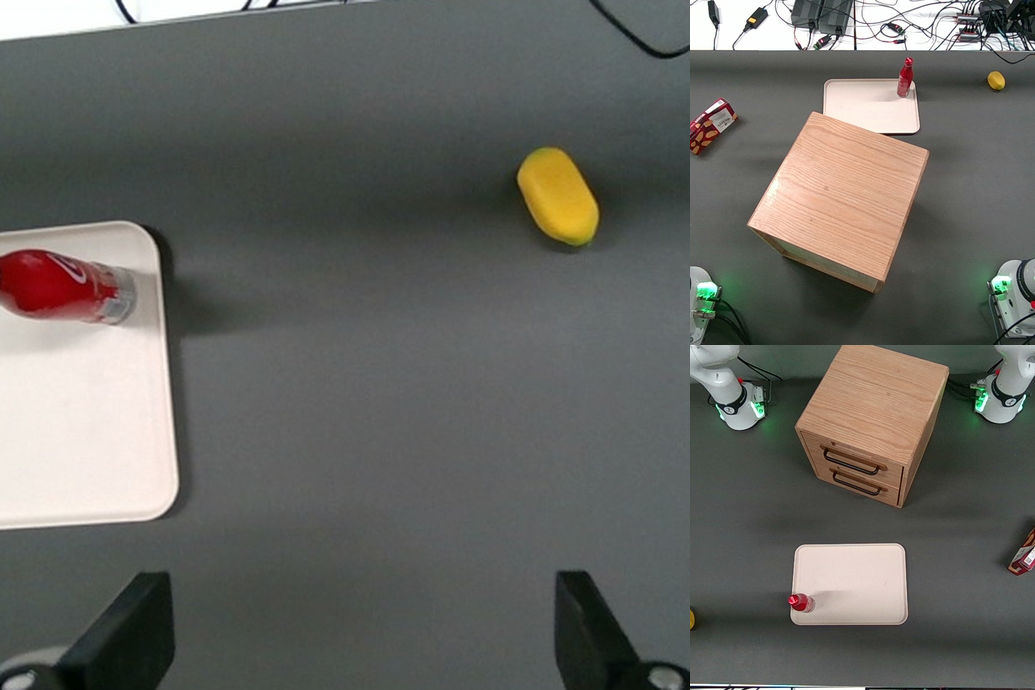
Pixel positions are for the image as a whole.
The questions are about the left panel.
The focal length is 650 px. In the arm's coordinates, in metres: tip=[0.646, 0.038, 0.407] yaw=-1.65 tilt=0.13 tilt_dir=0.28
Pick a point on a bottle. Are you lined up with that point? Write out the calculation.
Bottle: pixel (36, 283)
Spot straight below the gripper: (413, 419)
Error right in the image ~ -0.259 m
Error up in the image ~ 0.111 m
Image right, in the arm's axes = (cos(yaw), sin(yaw)) = (cos(-1.65), sin(-1.65)) = (-0.079, -0.997)
Image up, in the arm's axes = (-sin(yaw), cos(yaw)) = (0.997, -0.079)
Move = error right * image right + error up * image up = -0.259 * (-0.079, -0.997) + 0.111 * (0.997, -0.079) = (0.131, 0.249) m
Target = tip + move = (0.646, 0.038) + (0.131, 0.249) = (0.777, 0.287) m
Length of the move = sqrt(0.131**2 + 0.249**2) = 0.281 m
Lined up (within 0.02 m)? 0.281 >= 0.02, so no
